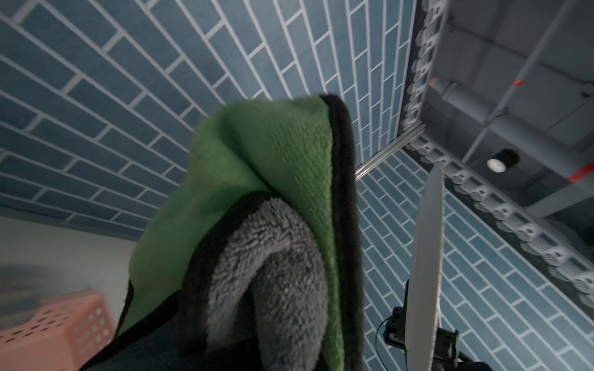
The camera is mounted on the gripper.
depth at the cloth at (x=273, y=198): 0.06 metres.
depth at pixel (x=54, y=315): 0.27 metres.
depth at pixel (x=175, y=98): 0.35 metres.
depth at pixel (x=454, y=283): 0.68 metres.
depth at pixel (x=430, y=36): 0.54 metres.
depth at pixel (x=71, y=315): 0.29 metres.
